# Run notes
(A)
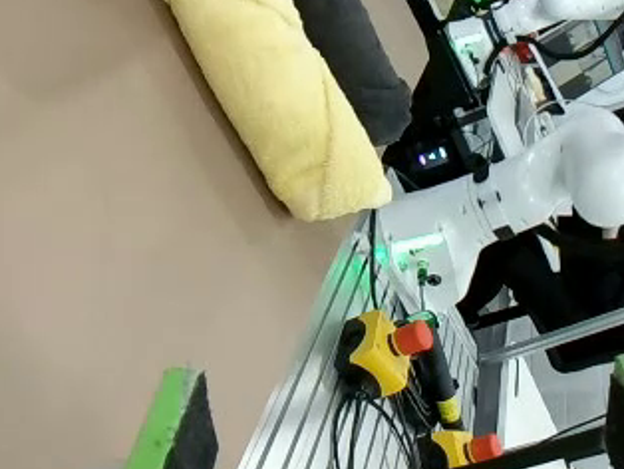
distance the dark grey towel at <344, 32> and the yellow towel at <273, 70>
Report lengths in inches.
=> 6.6 in
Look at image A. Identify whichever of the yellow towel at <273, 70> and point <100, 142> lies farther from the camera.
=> The yellow towel at <273, 70>
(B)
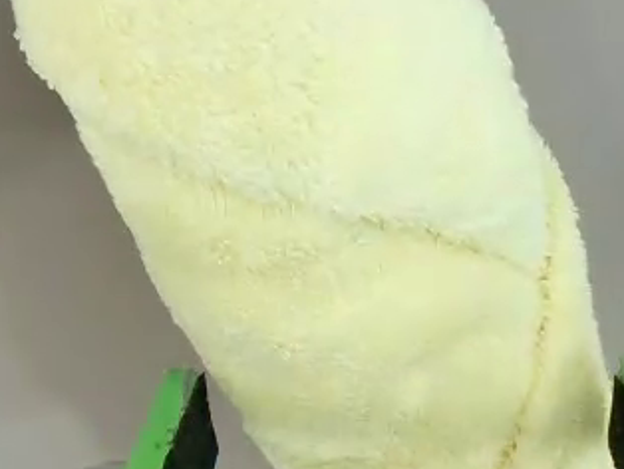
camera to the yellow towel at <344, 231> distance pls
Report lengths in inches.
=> 4.6 in
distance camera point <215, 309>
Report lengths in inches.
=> 4.9 in
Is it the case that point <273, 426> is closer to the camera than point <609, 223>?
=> Yes
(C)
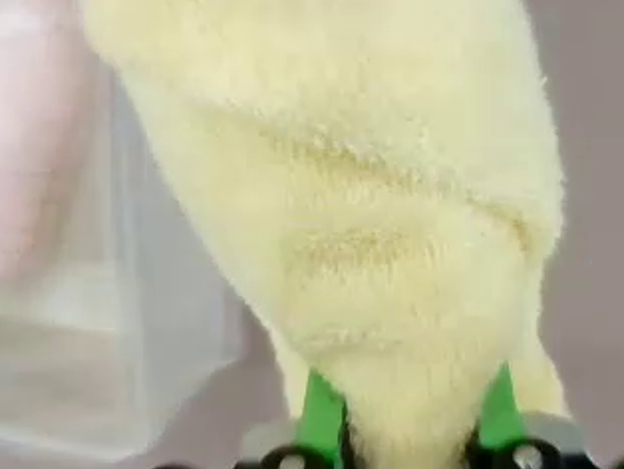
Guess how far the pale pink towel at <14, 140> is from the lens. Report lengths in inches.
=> 16.2 in
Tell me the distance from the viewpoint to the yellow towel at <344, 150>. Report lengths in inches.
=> 4.4 in
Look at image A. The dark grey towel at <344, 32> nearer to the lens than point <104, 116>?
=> No
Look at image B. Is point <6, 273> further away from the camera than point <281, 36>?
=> Yes
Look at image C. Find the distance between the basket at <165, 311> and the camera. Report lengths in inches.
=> 14.4 in
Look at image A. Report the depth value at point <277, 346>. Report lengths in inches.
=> 18.3 in
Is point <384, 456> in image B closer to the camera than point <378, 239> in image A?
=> Yes
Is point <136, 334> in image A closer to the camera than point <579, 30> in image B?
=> No
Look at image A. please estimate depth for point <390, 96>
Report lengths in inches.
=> 25.2 in
